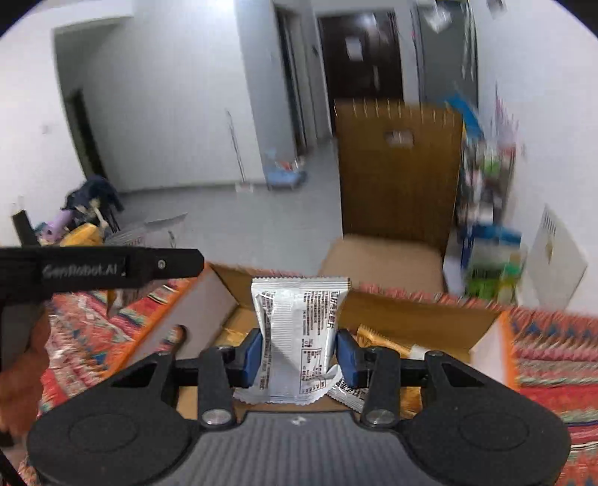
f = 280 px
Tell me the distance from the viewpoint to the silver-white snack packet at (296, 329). Roughly 0.127 m.
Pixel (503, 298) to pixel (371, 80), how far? Roughly 3.725 m.
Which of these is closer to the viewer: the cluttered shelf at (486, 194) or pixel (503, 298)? Pixel (503, 298).
